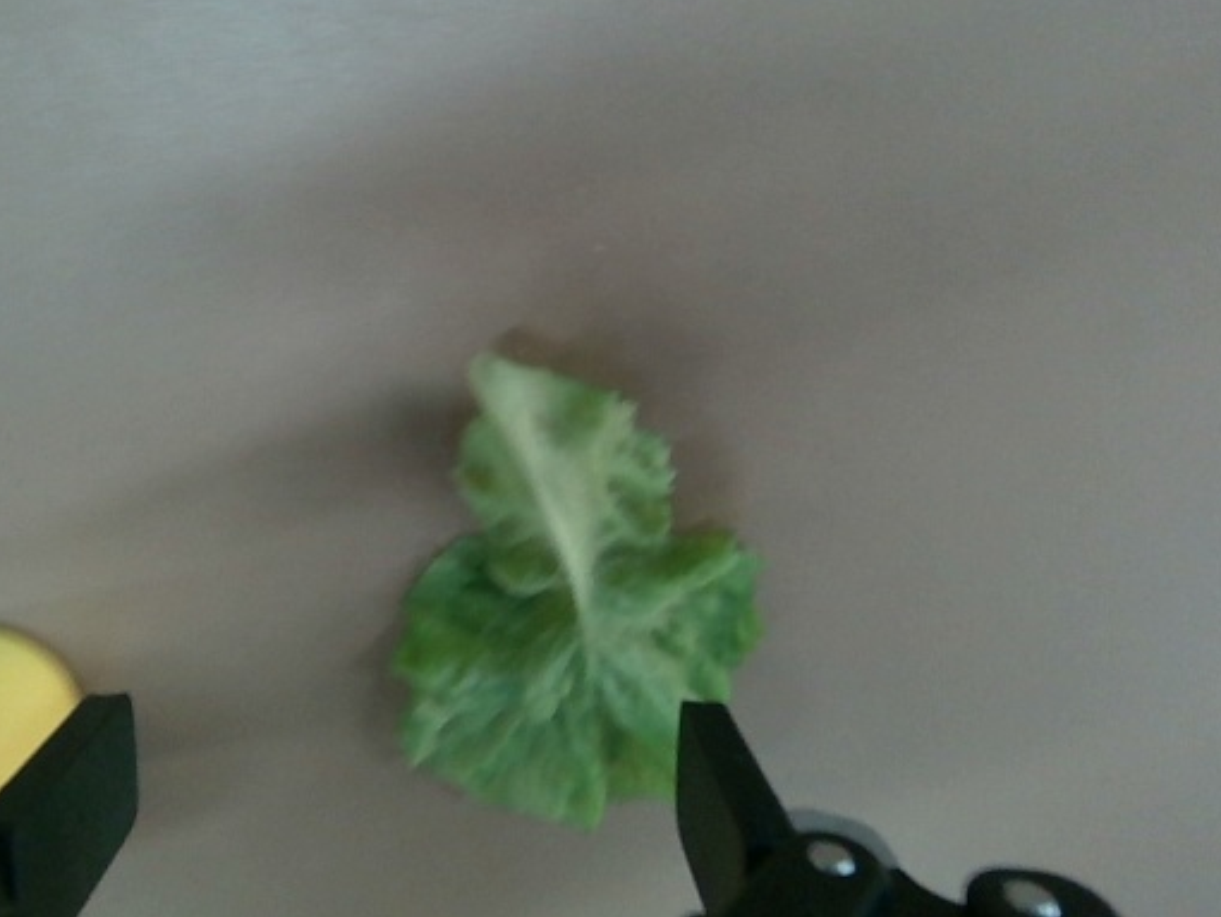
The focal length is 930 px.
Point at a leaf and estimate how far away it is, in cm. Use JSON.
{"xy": [573, 606], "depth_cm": 27.6}
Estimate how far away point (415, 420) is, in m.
0.271
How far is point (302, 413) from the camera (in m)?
0.269
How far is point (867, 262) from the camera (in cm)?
26.1
